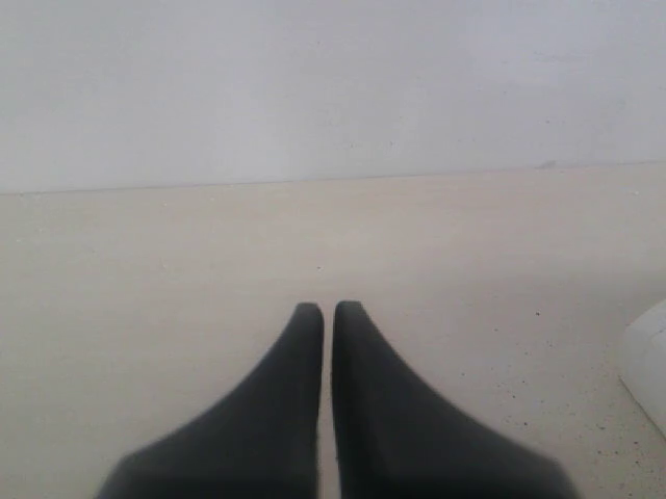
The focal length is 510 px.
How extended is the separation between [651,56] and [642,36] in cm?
3.1

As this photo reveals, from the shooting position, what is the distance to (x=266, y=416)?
0.069m

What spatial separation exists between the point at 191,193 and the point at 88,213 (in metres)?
0.123

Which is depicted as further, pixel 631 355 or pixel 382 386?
pixel 631 355

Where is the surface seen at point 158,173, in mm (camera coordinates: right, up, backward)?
(-226, 70, -677)

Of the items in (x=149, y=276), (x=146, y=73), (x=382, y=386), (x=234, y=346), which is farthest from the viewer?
(x=146, y=73)

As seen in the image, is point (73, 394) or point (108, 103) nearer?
point (73, 394)

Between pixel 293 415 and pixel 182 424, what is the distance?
0.310m

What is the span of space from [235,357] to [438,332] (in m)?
0.164

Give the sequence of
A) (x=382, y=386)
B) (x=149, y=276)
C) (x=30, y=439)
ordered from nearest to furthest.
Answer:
(x=382, y=386)
(x=30, y=439)
(x=149, y=276)

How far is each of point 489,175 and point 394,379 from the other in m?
0.668

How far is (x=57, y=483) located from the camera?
30.8cm

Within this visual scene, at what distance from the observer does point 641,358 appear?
337 millimetres

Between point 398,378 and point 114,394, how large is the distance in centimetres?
34.4

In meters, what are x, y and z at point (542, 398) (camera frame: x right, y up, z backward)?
(0.146, -0.119, -0.356)

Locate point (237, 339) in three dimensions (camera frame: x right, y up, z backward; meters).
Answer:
(-0.076, -0.092, -0.418)

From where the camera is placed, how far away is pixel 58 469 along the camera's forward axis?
0.317m

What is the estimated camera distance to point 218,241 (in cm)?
55.9

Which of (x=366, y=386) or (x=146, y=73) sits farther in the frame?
(x=146, y=73)

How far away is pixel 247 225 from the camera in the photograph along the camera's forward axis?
592 millimetres

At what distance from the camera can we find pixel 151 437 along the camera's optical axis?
33.7 cm

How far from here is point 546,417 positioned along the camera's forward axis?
0.342 m

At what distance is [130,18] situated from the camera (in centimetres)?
57.3
